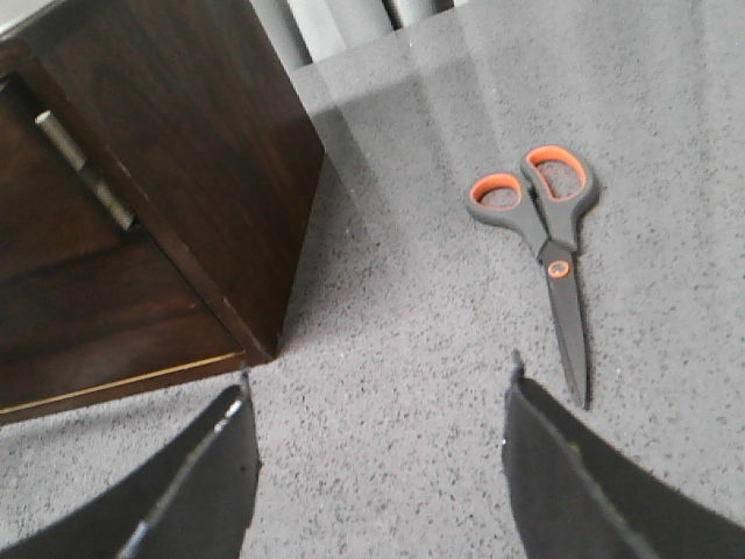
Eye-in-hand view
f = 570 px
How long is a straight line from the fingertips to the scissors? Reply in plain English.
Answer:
The distance from the fingertips to the scissors is 253mm.
